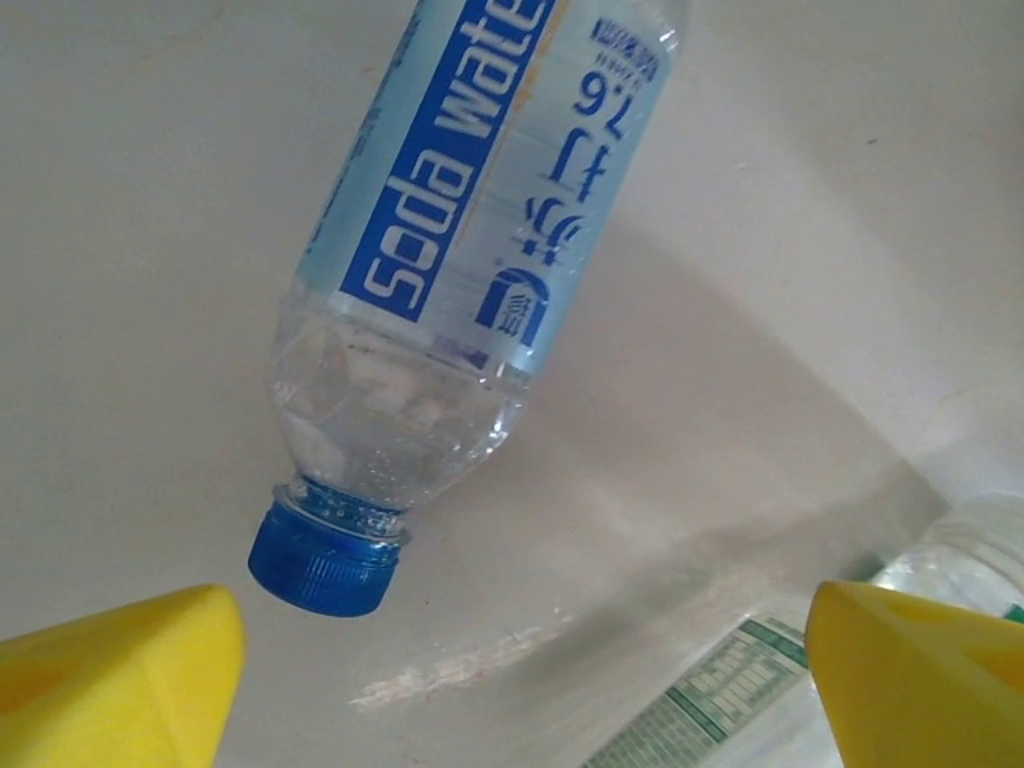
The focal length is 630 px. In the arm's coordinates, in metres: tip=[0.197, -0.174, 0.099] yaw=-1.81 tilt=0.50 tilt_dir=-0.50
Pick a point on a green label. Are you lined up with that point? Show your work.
Green label: pixel (756, 664)
Spot straight below the gripper: (481, 518)
Offset right in the picture ≈ 0.065 m
Offset up in the picture ≈ -0.033 m
Picture right, in the arm's axes = (cos(yaw), sin(yaw)) = (cos(-1.81), sin(-1.81)) = (-0.237, -0.972)
Picture up, in the arm's axes = (-sin(yaw), cos(yaw)) = (0.972, -0.237)
Move = offset right * picture right + offset up * picture up = 0.065 * (-0.237, -0.972) + (-0.033) * (0.972, -0.237) = (-0.047, -0.055) m
Goal = tip + move = (0.197, -0.174) + (-0.047, -0.055) = (0.150, -0.229) m
Distance to move = sqrt((-0.047)^2 + (-0.055)^2) = 0.072 m
Lined up (within 0.02 m)? 0.072 >= 0.02, so no
